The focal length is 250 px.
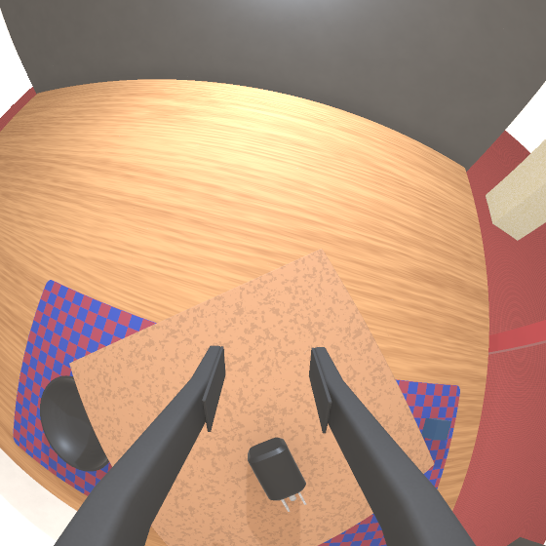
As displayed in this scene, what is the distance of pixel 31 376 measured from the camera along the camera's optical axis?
0.672 ft

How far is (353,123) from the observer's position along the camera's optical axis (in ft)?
1.395

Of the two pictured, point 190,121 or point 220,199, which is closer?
point 220,199

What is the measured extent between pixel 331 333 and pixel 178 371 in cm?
12.1

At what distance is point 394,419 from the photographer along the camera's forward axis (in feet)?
0.561

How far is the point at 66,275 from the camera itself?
26.1 cm

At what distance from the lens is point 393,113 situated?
0.404 metres

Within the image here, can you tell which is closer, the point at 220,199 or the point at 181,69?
the point at 220,199

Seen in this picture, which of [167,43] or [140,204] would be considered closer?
[140,204]

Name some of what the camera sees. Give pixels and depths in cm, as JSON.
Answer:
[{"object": "charger", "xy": [276, 470], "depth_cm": 12.6}, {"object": "bowl", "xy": [70, 426], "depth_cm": 19.3}, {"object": "box", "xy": [252, 407], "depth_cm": 16.7}, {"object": "block", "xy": [436, 429], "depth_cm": 21.9}]

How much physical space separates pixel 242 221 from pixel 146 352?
0.655 feet

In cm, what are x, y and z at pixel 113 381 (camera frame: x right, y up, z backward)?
(-12.5, -8.5, -15.8)

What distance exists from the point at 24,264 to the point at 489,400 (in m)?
2.140

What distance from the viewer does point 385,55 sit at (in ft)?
0.969

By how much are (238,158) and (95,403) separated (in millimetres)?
357

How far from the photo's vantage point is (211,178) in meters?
0.334

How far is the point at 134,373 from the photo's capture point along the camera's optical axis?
0.536ft

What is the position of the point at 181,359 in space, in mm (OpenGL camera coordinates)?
(-68, -64, -173)
